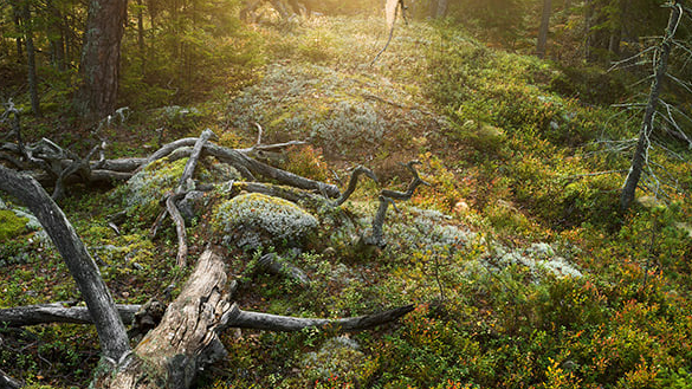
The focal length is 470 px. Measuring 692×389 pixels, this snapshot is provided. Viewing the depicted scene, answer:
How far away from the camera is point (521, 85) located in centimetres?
1541

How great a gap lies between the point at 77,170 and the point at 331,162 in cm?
527

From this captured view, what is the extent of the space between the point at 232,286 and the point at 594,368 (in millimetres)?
4464

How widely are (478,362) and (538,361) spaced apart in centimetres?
75

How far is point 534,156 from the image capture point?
40.8 ft

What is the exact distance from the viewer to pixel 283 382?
4799 millimetres

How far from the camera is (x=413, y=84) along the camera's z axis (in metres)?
15.0

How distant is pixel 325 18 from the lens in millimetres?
21146

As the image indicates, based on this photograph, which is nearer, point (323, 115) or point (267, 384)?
point (267, 384)

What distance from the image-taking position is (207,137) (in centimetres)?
889

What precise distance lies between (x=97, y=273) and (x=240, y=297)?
77.0 inches

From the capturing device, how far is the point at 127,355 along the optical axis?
4.04m

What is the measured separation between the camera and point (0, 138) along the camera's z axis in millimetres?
9408

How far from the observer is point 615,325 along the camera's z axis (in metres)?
6.74

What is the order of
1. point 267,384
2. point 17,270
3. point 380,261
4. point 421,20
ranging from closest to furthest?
point 267,384 → point 17,270 → point 380,261 → point 421,20

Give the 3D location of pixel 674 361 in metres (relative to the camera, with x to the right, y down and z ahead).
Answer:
(4.05, 2.06, 6.20)

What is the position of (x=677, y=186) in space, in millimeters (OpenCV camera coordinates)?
(7597, -202, 11466)

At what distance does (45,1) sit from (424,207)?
10.0 meters

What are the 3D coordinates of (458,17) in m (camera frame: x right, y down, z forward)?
(5.44, -8.71, 23.51)

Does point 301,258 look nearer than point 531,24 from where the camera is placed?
Yes

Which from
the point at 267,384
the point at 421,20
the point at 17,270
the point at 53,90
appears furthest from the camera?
the point at 421,20

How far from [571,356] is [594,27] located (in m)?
11.0

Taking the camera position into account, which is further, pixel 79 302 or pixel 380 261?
pixel 380 261
